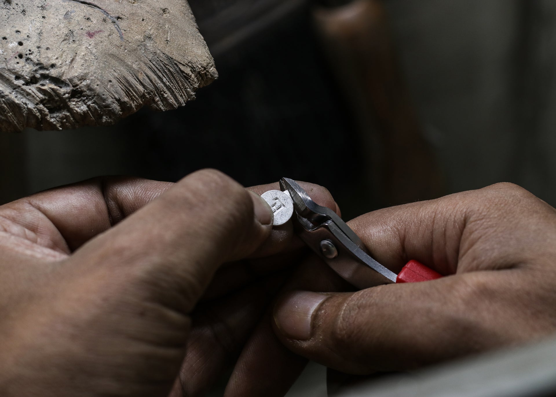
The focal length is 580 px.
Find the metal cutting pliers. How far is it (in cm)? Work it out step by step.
Position in the image: (344, 244)
Endpoints: (279, 184), (427, 280)
Span in the image = √((427 − 279)² + (280 − 184)²) = 176 px
Real span ≈ 5.5 cm
Distance = focal length × real span / span in the image = 580 × 5.5 / 176 = 18.1 cm
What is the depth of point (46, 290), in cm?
14.3
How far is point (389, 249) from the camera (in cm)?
19.5
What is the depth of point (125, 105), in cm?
17.5
